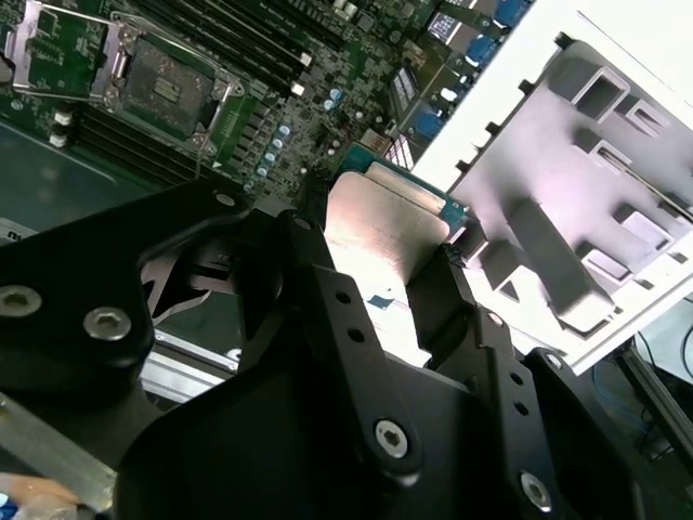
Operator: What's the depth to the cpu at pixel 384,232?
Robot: Its depth is about 14.6 cm.
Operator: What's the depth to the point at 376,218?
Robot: Its depth is about 14.2 cm.
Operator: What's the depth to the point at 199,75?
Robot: Its depth is about 32.0 cm.
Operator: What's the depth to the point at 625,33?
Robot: Its depth is about 31.7 cm.
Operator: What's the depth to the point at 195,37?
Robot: Its depth is about 30.7 cm.
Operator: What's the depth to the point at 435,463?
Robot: Its depth is about 6.9 cm.
